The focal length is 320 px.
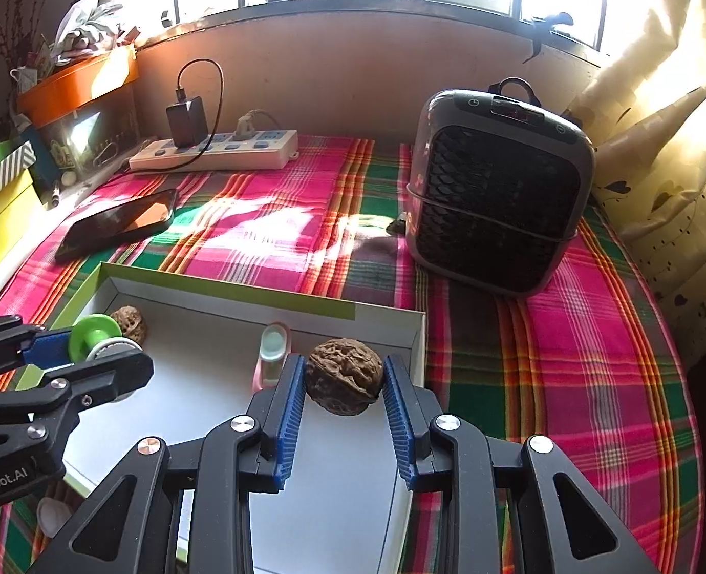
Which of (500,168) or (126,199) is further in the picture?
(126,199)

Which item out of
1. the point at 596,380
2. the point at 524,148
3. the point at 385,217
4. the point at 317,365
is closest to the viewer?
the point at 317,365

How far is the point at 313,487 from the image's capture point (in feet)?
0.433

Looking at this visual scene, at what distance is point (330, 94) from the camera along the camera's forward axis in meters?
0.413

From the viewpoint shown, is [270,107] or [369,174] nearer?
[369,174]

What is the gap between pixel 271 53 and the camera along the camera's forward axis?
37.9 cm

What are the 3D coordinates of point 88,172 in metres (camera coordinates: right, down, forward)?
(-0.471, -0.205, 0.388)

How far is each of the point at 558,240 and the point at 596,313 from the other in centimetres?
10.9

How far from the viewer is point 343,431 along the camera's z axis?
15.3 centimetres

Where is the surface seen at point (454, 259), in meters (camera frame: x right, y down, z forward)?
(0.070, -0.019, 0.207)

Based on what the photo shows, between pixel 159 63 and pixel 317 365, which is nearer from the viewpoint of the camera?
pixel 317 365

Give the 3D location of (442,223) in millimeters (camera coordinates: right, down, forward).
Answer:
(58, -41, 196)

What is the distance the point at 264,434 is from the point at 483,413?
13.5cm

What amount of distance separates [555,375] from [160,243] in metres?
0.343

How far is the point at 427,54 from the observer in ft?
1.121

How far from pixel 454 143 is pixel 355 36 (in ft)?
1.088

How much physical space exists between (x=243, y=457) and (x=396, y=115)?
0.467 meters

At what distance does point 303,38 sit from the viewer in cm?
35.7

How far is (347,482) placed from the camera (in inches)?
5.29

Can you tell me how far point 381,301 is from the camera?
0.217m

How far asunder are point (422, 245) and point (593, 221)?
0.288m

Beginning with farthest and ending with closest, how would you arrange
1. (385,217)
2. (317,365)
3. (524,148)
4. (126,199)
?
(126,199) → (385,217) → (524,148) → (317,365)

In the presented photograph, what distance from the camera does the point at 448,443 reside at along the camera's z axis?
73 millimetres
